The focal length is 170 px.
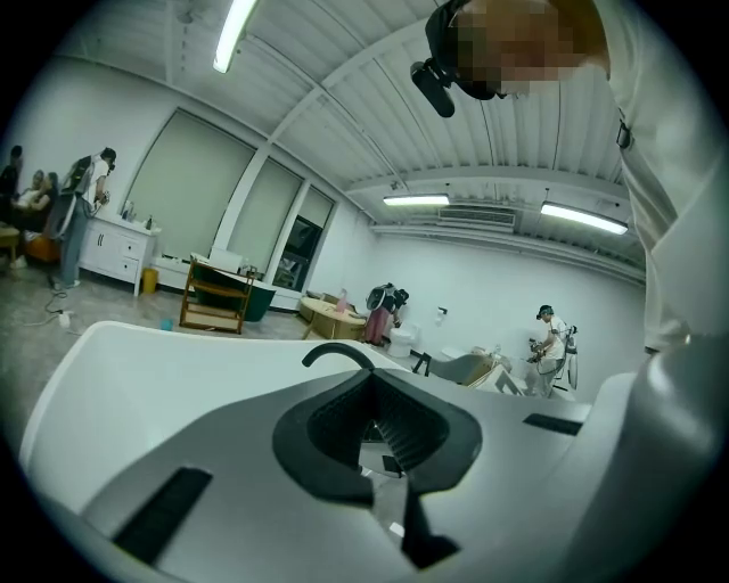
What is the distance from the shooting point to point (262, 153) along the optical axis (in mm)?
1997

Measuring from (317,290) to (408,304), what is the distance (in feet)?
6.21

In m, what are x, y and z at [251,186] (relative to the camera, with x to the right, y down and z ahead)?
(-1.751, -1.552, 2.066)

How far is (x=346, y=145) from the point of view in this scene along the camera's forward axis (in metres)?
2.01

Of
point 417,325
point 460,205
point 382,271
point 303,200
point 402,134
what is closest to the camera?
point 402,134

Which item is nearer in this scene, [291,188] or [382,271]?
[291,188]

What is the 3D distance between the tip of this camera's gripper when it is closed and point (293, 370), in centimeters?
92.0

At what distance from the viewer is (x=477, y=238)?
2599 mm

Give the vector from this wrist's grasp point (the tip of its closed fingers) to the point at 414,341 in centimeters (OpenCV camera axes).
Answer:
(82.1, 87.8, 284.8)

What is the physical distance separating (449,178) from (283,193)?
2598 mm

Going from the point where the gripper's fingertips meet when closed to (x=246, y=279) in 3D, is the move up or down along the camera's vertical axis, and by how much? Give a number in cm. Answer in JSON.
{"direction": "up", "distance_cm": 17.0}

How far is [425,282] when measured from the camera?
3377 mm

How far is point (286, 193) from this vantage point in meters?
2.60

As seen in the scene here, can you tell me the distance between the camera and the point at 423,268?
3.46 metres

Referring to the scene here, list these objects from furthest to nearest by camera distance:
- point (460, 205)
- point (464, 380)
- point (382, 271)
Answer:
point (382, 271), point (460, 205), point (464, 380)

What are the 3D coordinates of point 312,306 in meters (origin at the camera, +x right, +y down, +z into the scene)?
(-0.405, 0.130, 1.228)

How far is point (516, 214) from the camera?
2.05 metres

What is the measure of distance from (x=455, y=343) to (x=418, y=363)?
75.37 inches

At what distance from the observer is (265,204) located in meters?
2.41

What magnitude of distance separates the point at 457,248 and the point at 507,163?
1.89 metres

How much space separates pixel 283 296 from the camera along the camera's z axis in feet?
9.73

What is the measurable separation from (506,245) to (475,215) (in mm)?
913

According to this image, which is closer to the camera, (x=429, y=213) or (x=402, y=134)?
(x=402, y=134)

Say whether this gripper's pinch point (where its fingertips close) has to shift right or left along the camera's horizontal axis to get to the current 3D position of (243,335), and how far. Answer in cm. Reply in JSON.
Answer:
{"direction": "left", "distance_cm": 140.9}

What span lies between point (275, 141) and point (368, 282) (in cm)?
335.1

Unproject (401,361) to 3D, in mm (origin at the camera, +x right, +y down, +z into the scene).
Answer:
(567, 1219, 2739)

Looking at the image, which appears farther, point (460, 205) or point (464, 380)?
point (460, 205)
